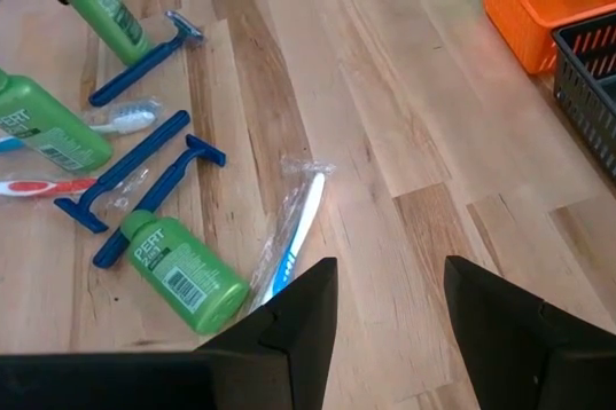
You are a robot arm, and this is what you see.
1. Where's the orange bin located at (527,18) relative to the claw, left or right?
right
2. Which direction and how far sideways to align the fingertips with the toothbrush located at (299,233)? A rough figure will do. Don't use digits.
left fifty-one millimetres
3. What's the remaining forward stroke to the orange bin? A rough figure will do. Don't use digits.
one hundred eighty-six millimetres
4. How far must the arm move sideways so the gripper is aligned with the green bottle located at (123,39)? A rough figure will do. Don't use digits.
left two hundred twenty-nine millimetres
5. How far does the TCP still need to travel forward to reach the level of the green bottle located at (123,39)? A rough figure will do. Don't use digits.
two hundred seventy millimetres
